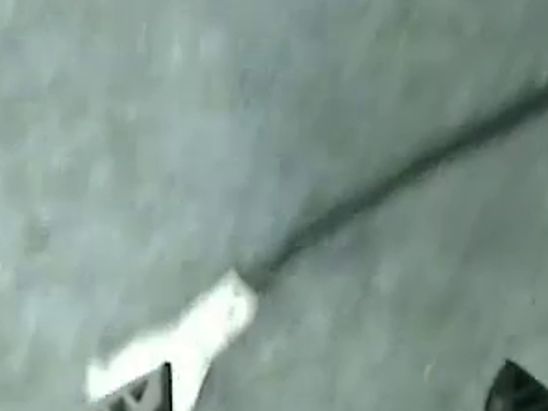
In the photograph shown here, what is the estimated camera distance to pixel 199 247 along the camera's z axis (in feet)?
0.604

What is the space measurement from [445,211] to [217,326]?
5.7 cm

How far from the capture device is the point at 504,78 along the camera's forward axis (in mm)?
188

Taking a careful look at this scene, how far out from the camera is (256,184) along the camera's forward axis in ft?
0.604

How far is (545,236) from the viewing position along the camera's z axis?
0.630ft

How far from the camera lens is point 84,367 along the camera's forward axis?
184 mm

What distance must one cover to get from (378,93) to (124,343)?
0.079 metres

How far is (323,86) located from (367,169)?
0.068 ft

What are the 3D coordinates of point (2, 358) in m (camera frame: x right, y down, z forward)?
(-0.060, 0.034, 0.182)

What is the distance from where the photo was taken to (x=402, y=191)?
0.615 ft

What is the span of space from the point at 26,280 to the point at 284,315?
57 millimetres

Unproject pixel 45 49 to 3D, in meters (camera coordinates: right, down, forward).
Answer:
(-0.048, -0.033, 0.177)

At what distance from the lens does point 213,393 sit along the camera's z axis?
0.187 metres

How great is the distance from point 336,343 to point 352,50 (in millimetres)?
65

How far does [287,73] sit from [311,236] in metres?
0.036

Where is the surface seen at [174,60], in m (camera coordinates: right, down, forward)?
(-0.021, -0.031, 0.180)

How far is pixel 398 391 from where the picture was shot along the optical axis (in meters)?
0.192

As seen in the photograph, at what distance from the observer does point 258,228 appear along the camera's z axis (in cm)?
18.5
